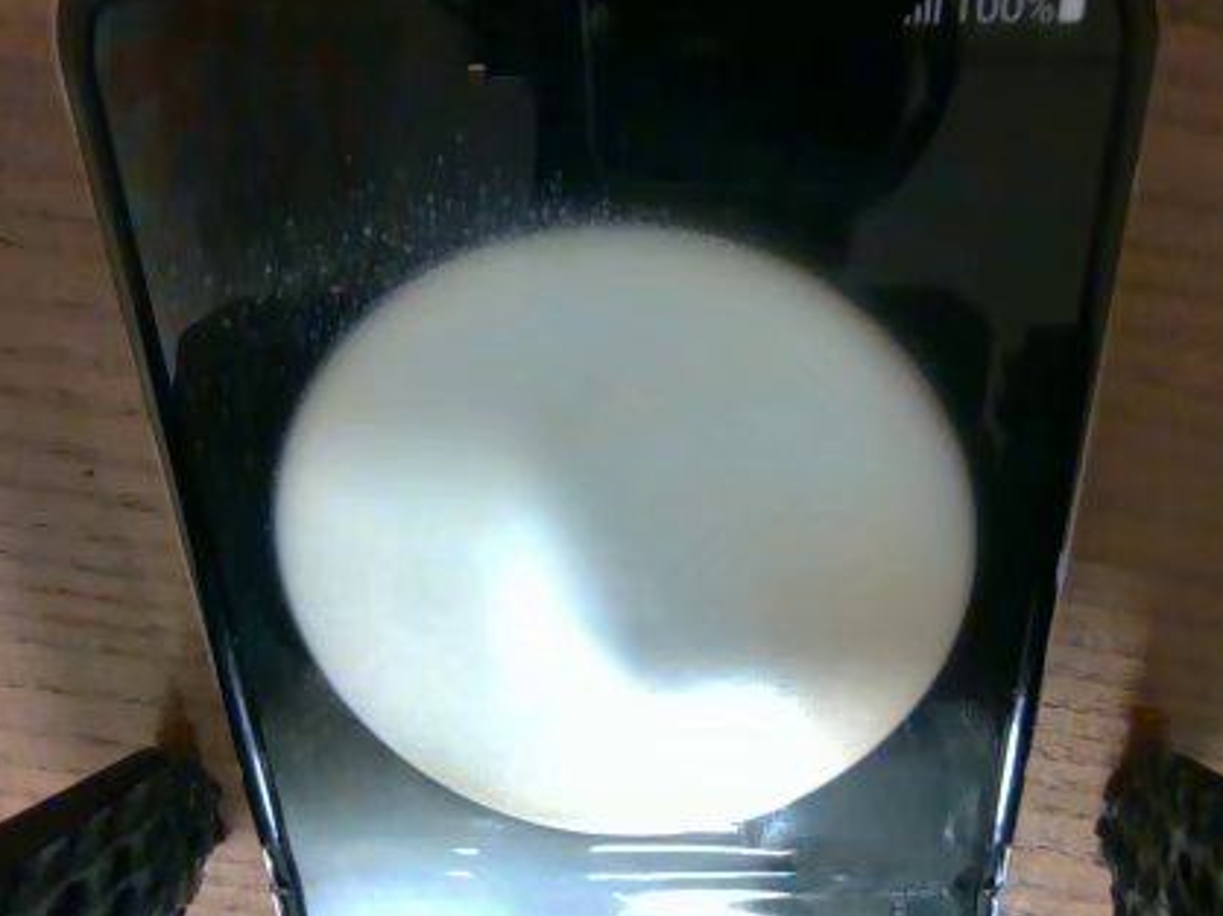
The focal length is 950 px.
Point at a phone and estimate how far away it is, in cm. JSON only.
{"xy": [358, 109], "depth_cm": 6.1}
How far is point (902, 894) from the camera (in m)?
0.091
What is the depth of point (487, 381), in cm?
6.8
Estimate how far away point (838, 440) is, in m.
0.069
